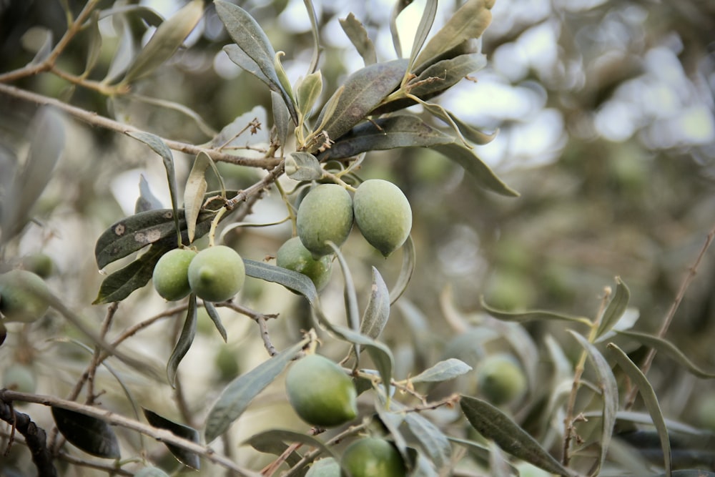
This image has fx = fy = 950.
Question: Say the depth of the olive leaf at pixel column 386, row 137.
Answer: Around 31.5 centimetres.

Question: From the image, estimate how long the shadowed leaf at pixel column 245, row 392 really is.
Answer: Around 3.9 centimetres.

Question: How wide is the small unripe olive at pixel column 382, row 214 where the fingers would close on it?
Answer: Around 1.7 centimetres.

Question: Grasp planning: width of the olive leaf at pixel column 386, row 137?
Answer: Around 1.1 centimetres.

Question: In this picture, how far from the camera is the small unripe olive at pixel column 382, row 214?
Answer: Around 29.2 centimetres.

Question: What's the length of the vector from the olive leaf at pixel column 386, row 137 to the small unripe olive at pixel column 382, row 214?
Answer: Around 3.5 centimetres.

